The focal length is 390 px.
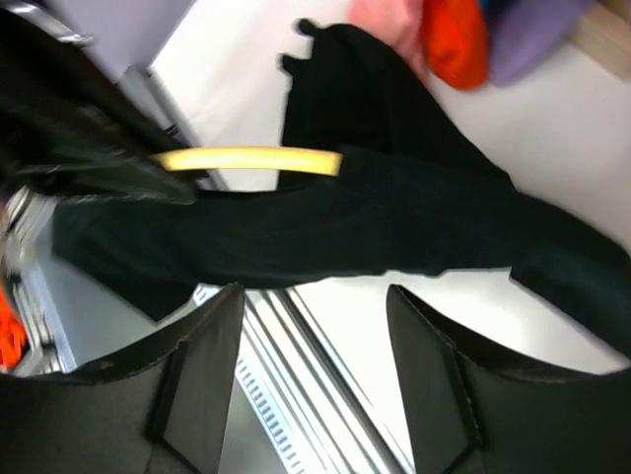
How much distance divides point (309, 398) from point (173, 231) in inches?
13.90

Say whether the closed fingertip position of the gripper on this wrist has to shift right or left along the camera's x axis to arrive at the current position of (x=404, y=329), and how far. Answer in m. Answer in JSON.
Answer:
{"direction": "right", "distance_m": 0.029}

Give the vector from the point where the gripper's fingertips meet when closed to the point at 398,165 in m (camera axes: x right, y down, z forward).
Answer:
(0.035, -0.051, 0.011)

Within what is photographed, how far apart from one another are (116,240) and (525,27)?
16.35 inches

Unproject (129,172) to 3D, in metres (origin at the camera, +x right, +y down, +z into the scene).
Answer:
(-0.092, -0.033, 0.187)

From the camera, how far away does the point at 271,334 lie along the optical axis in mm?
540

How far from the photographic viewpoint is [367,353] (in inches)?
18.60

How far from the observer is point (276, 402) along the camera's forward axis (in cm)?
52.8

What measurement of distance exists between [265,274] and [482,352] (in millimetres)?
166

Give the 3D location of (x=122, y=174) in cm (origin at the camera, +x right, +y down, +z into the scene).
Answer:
(-9.7, -3.3, 18.8)

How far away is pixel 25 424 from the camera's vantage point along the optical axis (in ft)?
0.148

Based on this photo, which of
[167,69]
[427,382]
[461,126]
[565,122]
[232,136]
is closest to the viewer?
[427,382]

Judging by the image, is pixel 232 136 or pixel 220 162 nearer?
pixel 220 162

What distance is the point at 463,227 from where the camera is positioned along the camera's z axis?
6.82 inches

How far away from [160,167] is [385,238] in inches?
4.54

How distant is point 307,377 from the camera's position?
509 millimetres

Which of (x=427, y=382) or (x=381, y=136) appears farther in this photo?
(x=381, y=136)

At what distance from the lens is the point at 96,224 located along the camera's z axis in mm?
252

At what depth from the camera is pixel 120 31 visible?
68.4 cm

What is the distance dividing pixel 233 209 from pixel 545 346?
347 mm

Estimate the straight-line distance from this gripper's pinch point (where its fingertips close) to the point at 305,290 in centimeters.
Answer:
37.5

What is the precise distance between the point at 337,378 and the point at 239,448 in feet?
0.646

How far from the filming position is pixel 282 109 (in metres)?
0.561

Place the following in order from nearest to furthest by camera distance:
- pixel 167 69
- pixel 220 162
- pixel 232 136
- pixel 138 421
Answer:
pixel 138 421, pixel 220 162, pixel 232 136, pixel 167 69

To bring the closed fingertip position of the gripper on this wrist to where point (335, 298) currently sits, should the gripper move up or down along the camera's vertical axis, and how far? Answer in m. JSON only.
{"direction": "down", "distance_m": 0.054}

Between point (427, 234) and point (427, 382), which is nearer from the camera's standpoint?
point (427, 382)

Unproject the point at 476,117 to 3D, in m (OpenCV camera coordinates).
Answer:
(0.177, -0.140, 0.432)
